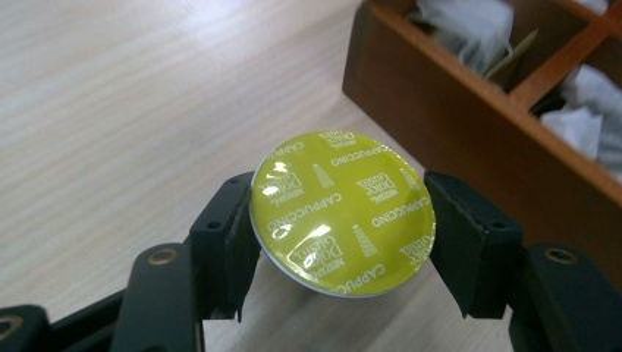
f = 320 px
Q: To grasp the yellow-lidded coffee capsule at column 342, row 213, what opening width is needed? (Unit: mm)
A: 47
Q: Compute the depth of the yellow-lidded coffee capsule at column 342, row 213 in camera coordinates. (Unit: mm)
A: 77
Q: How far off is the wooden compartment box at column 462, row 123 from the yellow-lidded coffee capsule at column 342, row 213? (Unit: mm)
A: 67
